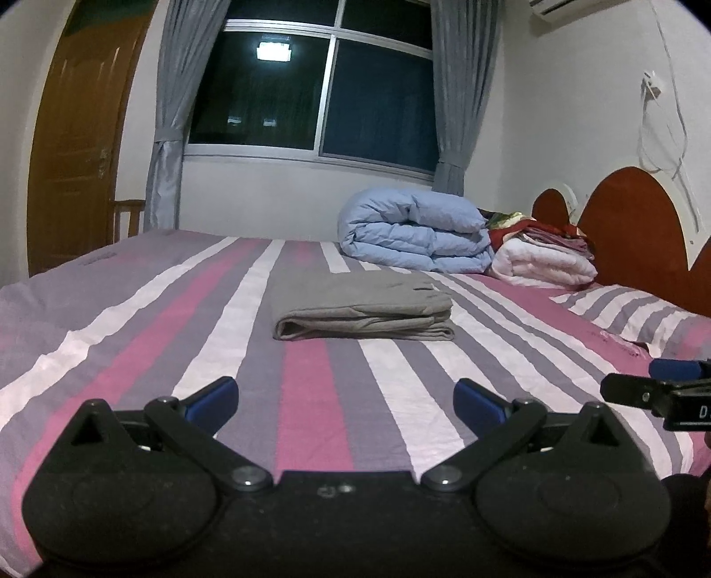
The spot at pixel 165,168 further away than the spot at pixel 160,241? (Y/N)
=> Y
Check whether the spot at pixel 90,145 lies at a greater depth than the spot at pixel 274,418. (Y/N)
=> Y
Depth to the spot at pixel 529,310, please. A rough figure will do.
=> 75 centimetres
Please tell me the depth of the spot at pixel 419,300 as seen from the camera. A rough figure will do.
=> 50 centimetres
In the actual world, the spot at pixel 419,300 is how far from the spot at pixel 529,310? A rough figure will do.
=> 43 centimetres
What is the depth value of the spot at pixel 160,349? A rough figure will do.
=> 34 centimetres
